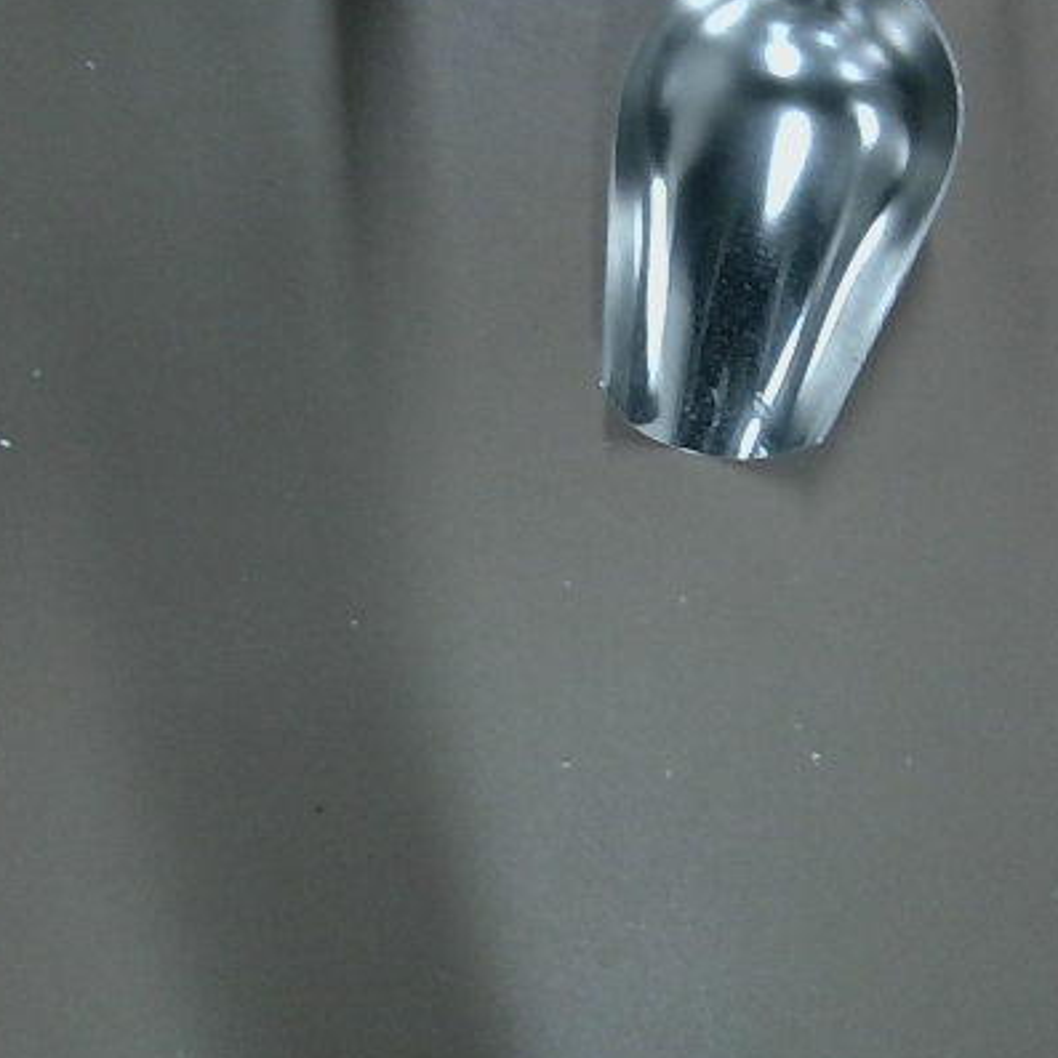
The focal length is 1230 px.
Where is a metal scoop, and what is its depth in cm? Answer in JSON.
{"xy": [795, 105], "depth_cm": 36.2}
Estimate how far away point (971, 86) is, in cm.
39.3
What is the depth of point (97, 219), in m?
0.38
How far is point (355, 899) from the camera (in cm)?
38.2
